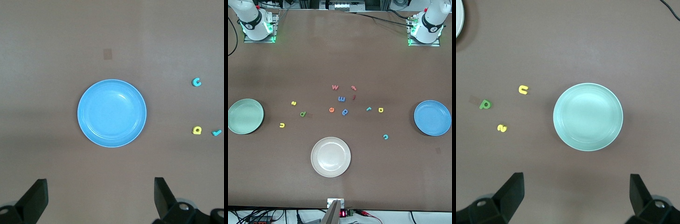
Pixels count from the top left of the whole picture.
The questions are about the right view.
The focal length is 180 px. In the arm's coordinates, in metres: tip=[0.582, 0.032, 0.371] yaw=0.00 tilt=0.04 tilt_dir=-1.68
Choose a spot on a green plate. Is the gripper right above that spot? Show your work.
Green plate: at (588, 116)
Spot straight below the gripper: (586, 112)
Error right in the picture ≈ 0.006 m
Error up in the picture ≈ -0.012 m
Picture right, in the arm's axes = (cos(yaw), sin(yaw)) = (cos(0.00), sin(0.00)) = (1.000, 0.000)
Picture up, in the arm's axes = (-sin(yaw), cos(yaw)) = (0.000, 1.000)
Move = error right × picture right + error up × picture up = 0.006 × (1.000, 0.000) + (-0.012) × (0.000, 1.000) = (0.006, -0.012) m
Target = tip + move = (0.582, 0.032) + (0.006, -0.012) = (0.588, 0.020) m
Length of the move = √(0.006² + (-0.012)²) = 0.013 m
Lined up (within 0.02 m)? 0.013 < 0.02, so yes
